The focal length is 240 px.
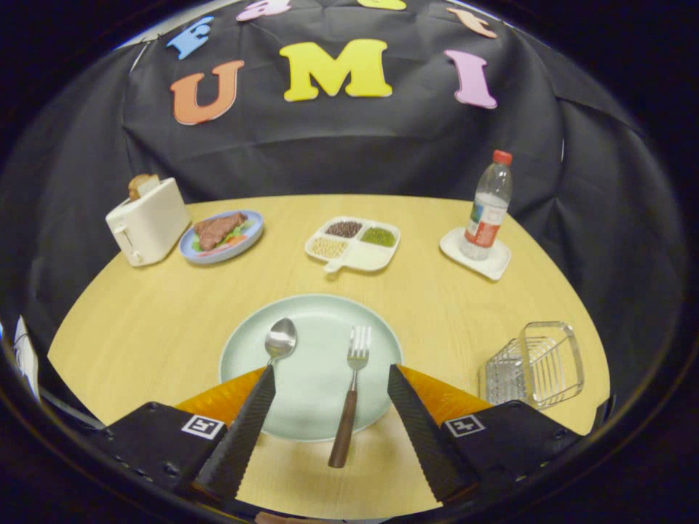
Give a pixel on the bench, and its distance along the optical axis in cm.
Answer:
[156, 327], 26.9 cm

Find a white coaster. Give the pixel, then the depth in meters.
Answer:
(475, 256), 0.397 meters

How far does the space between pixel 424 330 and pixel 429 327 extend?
0.01 m

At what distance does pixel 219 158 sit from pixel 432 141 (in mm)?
734

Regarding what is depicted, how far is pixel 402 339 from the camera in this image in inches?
10.79

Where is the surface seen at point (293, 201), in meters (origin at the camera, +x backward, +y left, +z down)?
(-0.685, 0.169, -0.212)

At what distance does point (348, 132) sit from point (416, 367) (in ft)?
2.42

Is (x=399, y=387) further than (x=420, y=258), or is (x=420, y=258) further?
(x=420, y=258)

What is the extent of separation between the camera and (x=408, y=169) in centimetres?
72.2

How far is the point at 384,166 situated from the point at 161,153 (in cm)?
85.1

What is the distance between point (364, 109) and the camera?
587 mm

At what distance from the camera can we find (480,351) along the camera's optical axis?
24.6 cm

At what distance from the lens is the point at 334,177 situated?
746 mm

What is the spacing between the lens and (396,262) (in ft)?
1.35

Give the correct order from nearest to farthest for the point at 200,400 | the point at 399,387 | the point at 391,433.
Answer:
the point at 200,400 < the point at 399,387 < the point at 391,433

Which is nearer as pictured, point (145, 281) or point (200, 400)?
point (200, 400)

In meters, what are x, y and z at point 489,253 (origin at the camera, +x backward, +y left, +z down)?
(-0.402, -0.276, -0.020)

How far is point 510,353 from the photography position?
0.21m

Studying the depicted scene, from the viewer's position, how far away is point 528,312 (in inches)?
11.39
